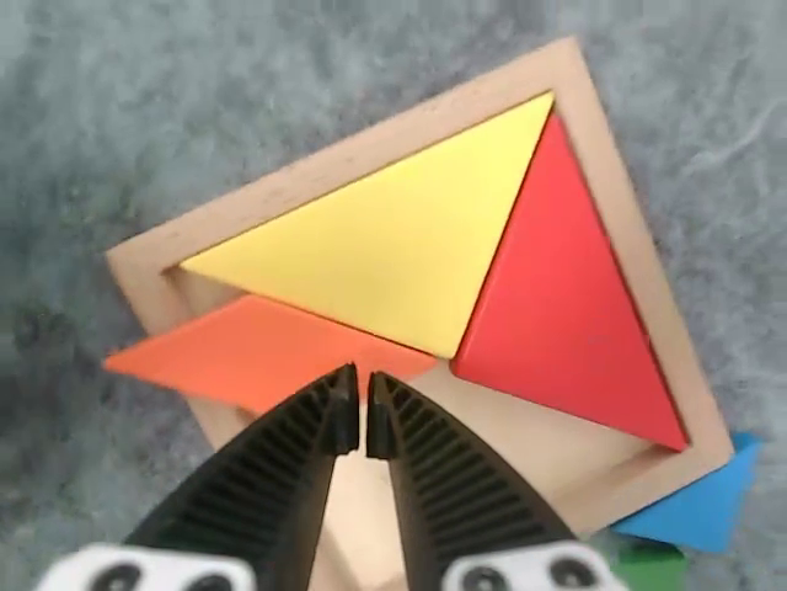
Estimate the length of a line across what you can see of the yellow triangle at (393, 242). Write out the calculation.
Real size ≈ 5.0 cm
Endpoints: (364, 177), (447, 358)
Size in pixels = sqrt((447 - 364)^2 + (358 - 177)^2) = 199 px
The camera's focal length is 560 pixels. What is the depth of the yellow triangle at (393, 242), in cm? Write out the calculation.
Depth = focal length * real size / size in pixels = 560 * 5.0 / 199 = 14.1 cm
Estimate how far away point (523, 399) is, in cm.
15.2
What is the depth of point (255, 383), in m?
0.137
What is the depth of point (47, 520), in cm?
14.3
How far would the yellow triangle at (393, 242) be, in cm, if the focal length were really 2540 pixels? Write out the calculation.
Depth = focal length * real size / size in pixels = 2540 * 5.0 / 199 = 63.8 cm
